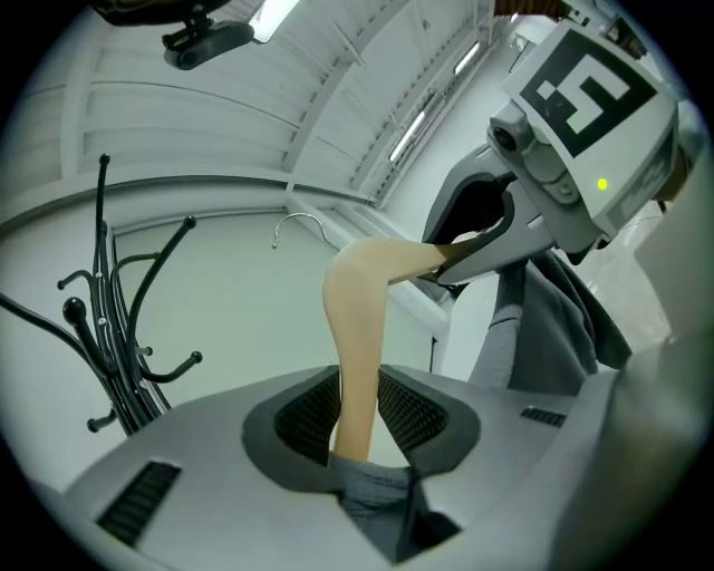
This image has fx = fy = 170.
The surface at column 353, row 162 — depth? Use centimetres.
260.3cm
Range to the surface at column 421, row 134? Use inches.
124.7in
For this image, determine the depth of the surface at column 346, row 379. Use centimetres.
10.3cm
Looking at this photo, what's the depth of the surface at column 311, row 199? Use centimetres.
204.6cm
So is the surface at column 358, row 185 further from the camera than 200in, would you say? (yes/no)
No
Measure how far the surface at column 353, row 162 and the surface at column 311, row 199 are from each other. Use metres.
1.292m
